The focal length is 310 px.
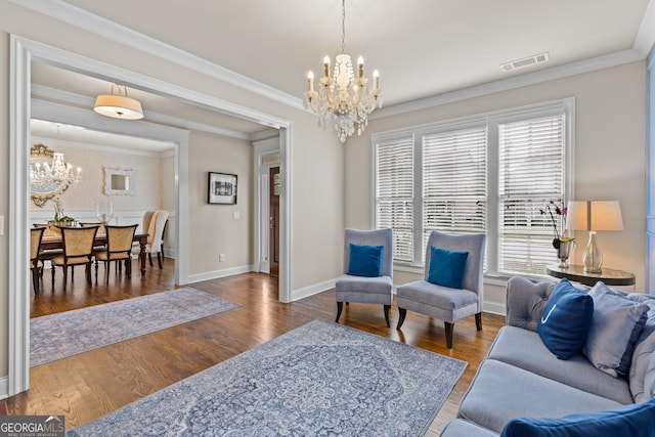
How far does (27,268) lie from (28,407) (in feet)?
3.00

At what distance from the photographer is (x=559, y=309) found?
1771mm

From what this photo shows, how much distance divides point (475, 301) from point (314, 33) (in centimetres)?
298

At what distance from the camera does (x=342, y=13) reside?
2434 millimetres

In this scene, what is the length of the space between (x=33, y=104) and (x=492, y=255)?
6.05 metres

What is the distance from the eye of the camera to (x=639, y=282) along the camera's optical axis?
9.95 feet

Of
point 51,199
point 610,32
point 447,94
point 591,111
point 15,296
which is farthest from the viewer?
point 51,199

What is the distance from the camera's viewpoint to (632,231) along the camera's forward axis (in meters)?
3.05

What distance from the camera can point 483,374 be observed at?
157 cm

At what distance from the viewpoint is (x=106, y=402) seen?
80.7 inches

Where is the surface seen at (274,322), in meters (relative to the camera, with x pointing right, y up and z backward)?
(-0.60, -1.18, -3.49)

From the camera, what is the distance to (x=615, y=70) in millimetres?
3125

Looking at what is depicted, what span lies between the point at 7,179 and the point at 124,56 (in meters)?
1.35

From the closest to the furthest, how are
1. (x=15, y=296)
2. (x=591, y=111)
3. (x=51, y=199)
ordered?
(x=15, y=296)
(x=591, y=111)
(x=51, y=199)

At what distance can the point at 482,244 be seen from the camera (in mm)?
3289

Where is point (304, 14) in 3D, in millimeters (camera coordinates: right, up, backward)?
(-183, 1618, -2445)

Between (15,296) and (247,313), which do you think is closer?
(15,296)

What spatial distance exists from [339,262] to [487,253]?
2270 mm

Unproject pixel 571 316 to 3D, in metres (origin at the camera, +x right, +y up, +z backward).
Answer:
(1.35, -0.54, -1.70)

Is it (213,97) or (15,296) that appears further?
(213,97)

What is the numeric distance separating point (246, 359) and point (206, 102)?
261 cm

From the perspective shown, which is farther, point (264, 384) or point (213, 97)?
point (213, 97)

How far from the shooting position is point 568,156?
3.36 meters
